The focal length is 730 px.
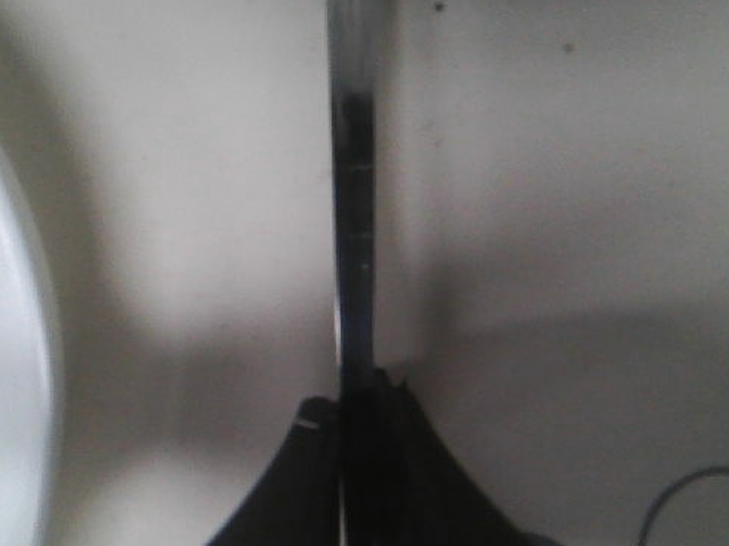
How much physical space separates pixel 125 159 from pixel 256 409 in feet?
0.164

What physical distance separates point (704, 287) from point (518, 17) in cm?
5.4

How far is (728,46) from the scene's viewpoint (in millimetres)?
117

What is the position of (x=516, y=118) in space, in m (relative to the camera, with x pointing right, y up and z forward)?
(0.025, 0.026, 0.121)

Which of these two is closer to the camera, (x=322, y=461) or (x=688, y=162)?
(x=322, y=461)

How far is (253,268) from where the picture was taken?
0.128 metres

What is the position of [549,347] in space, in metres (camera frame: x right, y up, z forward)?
(0.032, -0.013, 0.127)

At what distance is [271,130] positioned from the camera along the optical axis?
0.408 feet

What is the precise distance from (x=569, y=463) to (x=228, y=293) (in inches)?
2.61

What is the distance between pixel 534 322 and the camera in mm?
126

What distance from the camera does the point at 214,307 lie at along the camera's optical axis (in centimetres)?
13.0

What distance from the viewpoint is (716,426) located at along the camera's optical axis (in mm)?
126

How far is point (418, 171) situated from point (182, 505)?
2.94 inches

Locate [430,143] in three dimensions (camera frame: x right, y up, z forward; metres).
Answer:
(0.011, 0.022, 0.123)

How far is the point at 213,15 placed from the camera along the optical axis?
0.122m

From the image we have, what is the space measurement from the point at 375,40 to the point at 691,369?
0.249 ft

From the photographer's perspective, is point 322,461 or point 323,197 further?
point 323,197

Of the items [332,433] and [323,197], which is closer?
[332,433]

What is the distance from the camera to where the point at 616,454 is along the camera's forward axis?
12.9 cm

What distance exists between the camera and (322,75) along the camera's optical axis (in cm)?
12.2
